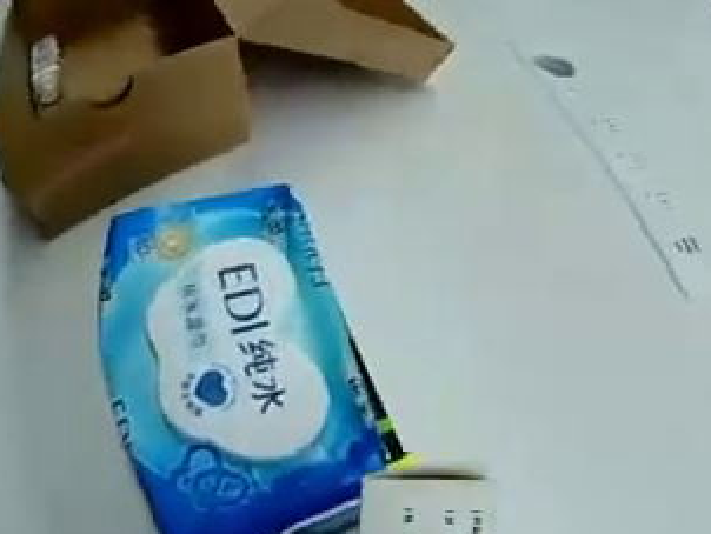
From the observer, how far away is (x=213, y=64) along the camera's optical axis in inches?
10.63

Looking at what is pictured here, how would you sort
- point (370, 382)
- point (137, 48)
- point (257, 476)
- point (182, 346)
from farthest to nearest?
1. point (137, 48)
2. point (370, 382)
3. point (182, 346)
4. point (257, 476)

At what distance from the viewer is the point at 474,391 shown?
0.248 m

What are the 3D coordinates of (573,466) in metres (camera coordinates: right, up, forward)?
(0.114, -0.101, 0.227)

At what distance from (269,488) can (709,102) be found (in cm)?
58.2

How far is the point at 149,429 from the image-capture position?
191 millimetres

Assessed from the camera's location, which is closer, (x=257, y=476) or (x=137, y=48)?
(x=257, y=476)

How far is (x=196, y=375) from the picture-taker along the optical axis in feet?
0.669

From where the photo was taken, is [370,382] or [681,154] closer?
[370,382]

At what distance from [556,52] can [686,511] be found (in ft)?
1.385

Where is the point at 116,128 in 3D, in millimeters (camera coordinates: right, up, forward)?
(-140, 91, 266)

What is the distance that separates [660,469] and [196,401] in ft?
0.818

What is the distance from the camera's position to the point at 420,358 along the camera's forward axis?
256mm

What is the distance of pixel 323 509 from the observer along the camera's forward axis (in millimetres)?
178

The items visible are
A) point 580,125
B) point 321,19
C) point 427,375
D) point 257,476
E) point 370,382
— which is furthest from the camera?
point 580,125

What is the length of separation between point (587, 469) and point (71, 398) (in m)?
0.285

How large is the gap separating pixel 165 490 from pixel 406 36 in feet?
0.991

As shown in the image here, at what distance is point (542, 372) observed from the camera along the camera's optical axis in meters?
0.256

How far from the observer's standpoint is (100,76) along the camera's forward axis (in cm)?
38.8

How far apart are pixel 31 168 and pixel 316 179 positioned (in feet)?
0.587

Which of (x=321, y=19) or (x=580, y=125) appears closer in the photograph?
(x=321, y=19)

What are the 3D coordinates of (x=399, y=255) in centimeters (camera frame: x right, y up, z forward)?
(2.5, 0.7, 29.1)

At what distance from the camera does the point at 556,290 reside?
285 mm
